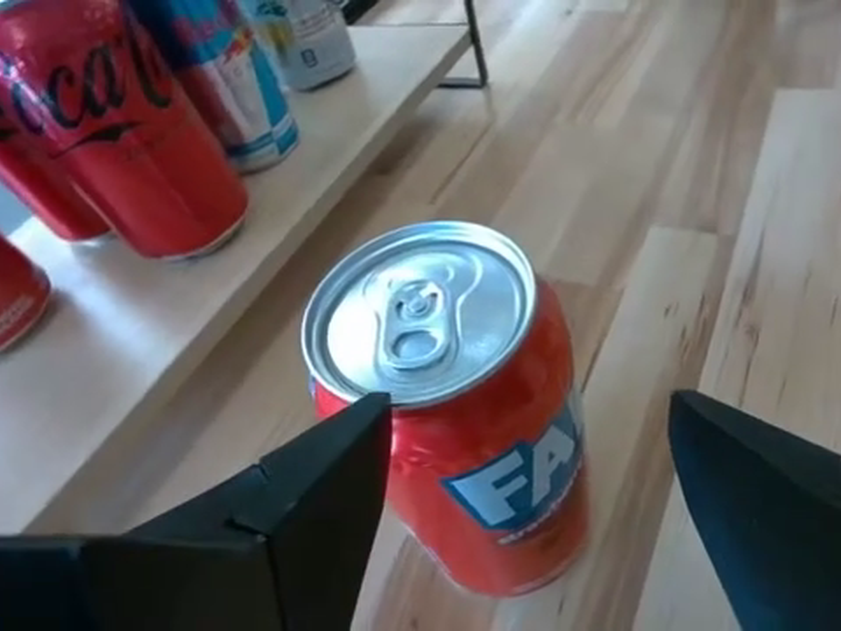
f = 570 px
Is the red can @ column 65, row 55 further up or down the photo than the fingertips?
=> up
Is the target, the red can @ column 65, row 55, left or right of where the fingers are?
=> left
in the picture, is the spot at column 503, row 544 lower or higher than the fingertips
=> lower
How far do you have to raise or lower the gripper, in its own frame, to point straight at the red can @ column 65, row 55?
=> 77 millimeters up
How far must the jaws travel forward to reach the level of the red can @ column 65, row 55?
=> 136 millimeters
